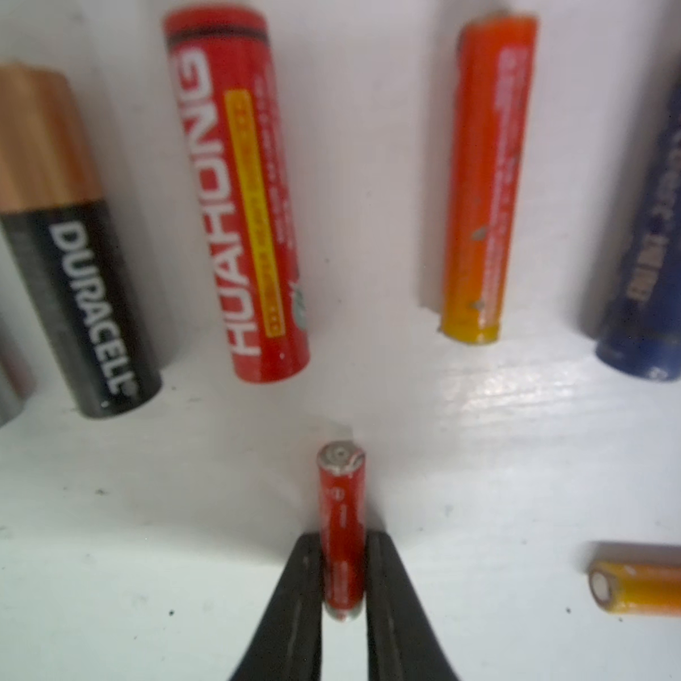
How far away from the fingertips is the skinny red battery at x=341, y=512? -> 2.1 centimetres away.
